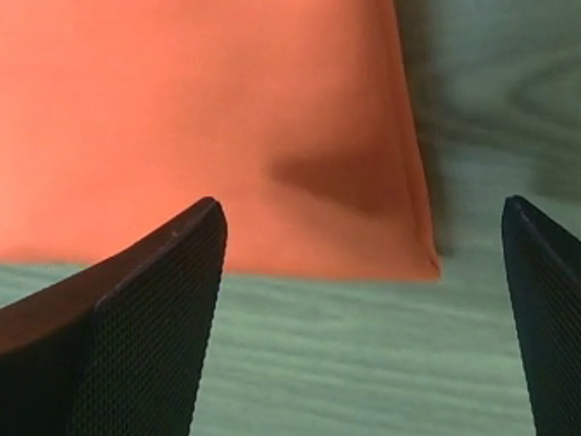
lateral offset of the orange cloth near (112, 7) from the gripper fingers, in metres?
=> 0.056 m to the left
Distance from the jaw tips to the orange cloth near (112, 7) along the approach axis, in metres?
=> 0.037 m
